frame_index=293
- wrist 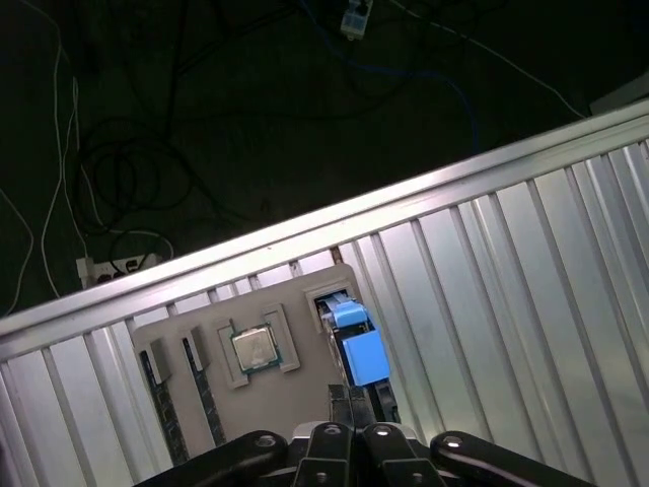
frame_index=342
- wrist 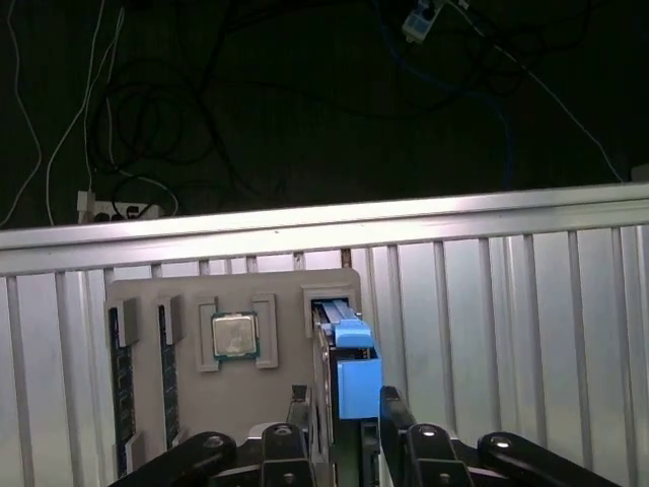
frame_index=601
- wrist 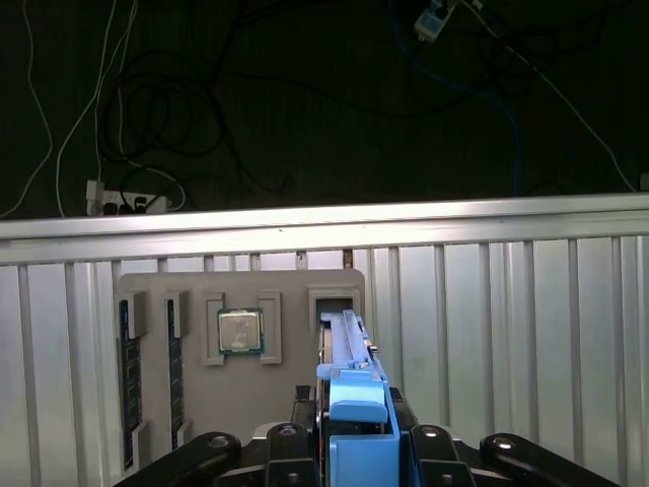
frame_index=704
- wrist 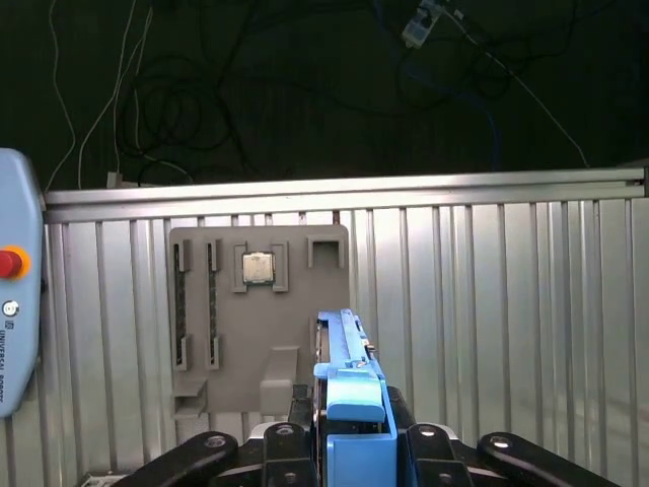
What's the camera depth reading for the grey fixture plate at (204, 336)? About 46.3 cm from the camera.
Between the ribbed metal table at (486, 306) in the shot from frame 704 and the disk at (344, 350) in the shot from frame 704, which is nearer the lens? The disk is closer.
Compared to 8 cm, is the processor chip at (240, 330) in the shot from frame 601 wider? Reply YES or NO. NO
